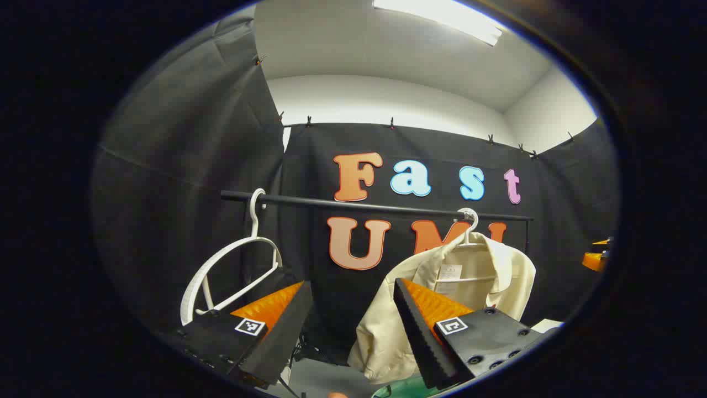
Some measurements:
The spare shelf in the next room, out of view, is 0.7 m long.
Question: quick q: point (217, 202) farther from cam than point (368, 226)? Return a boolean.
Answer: false

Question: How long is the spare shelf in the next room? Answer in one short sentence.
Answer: The spare shelf is 0.7 m long.

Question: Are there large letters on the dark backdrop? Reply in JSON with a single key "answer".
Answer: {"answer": "yes"}

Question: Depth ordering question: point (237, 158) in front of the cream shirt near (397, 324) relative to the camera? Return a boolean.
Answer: false

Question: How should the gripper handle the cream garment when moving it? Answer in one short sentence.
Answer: Grip it gently and lift it without pulling hard on the fabric.

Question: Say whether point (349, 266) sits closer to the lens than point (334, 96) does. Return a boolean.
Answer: true

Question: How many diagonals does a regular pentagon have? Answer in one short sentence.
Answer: A regular pentagon has five diagonals.

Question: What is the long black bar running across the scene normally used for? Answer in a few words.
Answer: Hanging things up

